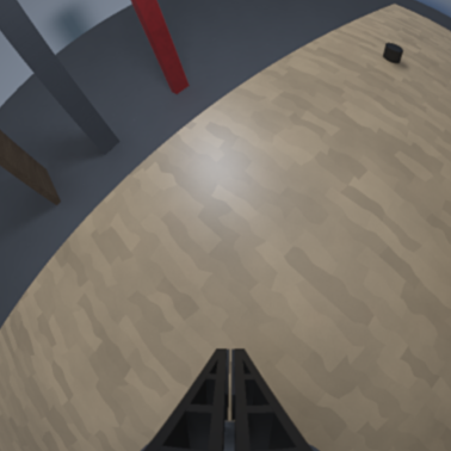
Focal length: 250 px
Should the TCP slide left or right to align with the cap @ column 393, row 53? Answer: Right.
Should the TCP slide left or right to align with the spot at column 146, row 251? Answer: Left.
Should the TCP slide left or right to align with the spot at column 323, row 395? Answer: Right.
How far must I push the gripper forward so the fingertips line up with the cap @ column 393, row 53 in inches? Round it. Answer: 4 inches.
how far forward must the claw go to be level with the spot at column 146, row 251
In inches, please. Round it. Answer: 3 inches.
What's the depth to the spot at column 323, row 395 in inches? Round it. Answer: 5 inches.
hand lined up w/ the spot at column 230, row 166 to within 1 inch? (Y/N) Answer: N.
